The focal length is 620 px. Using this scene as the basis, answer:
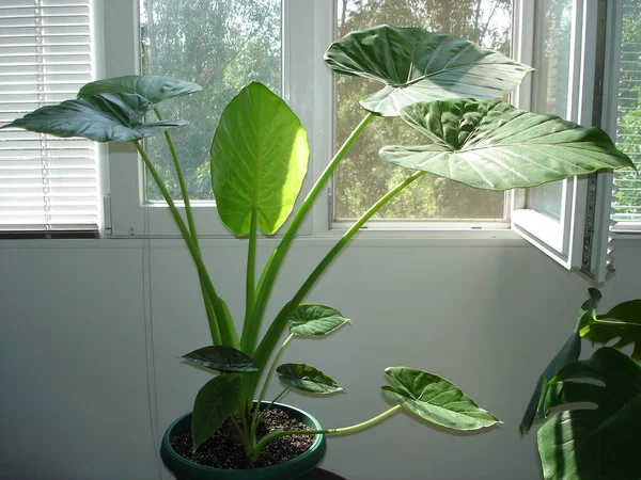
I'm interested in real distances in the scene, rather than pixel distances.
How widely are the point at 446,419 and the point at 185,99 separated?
1.03 metres

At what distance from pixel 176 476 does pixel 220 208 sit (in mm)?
438

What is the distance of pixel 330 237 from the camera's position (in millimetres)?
1553

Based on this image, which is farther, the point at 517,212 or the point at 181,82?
the point at 517,212

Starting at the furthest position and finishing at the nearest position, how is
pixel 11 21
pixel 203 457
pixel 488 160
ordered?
pixel 11 21 → pixel 203 457 → pixel 488 160

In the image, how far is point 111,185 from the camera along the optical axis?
1542mm

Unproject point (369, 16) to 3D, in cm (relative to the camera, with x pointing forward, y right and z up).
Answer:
(156, 12, 56)

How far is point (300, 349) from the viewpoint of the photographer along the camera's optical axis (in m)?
1.58

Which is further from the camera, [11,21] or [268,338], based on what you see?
[11,21]

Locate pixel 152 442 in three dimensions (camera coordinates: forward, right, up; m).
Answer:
(1.60, -0.43, -0.52)

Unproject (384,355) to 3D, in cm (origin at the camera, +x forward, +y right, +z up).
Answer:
(159, 16, -29)

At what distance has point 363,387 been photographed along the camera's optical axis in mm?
1588

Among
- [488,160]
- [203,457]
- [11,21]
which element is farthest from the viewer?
[11,21]

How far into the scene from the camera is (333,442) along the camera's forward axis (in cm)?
158

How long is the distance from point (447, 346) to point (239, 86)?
0.83 metres

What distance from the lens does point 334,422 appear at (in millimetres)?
1592

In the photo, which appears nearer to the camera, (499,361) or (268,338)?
(268,338)

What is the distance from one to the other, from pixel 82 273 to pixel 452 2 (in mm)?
1145

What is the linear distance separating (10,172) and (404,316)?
1.06 metres

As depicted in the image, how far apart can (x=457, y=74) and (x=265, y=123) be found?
1.04 feet

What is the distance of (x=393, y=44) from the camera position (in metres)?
1.05

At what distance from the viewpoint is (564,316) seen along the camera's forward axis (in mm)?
1570

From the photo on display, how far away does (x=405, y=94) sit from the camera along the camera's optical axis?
916mm
